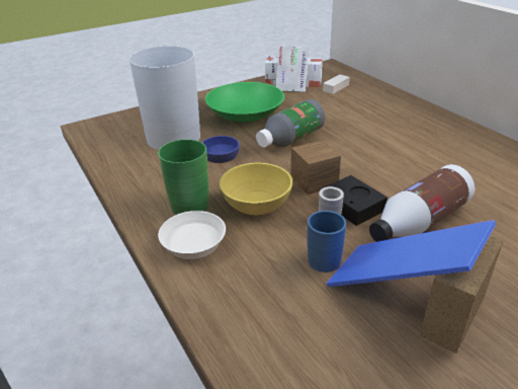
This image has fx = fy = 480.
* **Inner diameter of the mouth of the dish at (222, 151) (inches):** 3
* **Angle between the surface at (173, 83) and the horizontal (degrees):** 89
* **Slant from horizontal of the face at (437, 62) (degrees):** 90
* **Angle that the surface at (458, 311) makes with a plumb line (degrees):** 0
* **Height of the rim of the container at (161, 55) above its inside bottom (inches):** 6
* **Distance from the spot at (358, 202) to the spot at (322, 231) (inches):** 4
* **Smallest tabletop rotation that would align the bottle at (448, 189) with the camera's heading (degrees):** 52
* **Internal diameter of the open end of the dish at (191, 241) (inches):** 4
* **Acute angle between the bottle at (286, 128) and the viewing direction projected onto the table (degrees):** 47
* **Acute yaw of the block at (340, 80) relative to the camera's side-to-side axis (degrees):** 49
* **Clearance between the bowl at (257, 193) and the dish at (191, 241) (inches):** 1
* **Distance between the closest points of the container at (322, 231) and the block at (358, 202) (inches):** 3
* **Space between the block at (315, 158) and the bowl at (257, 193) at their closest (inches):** 1
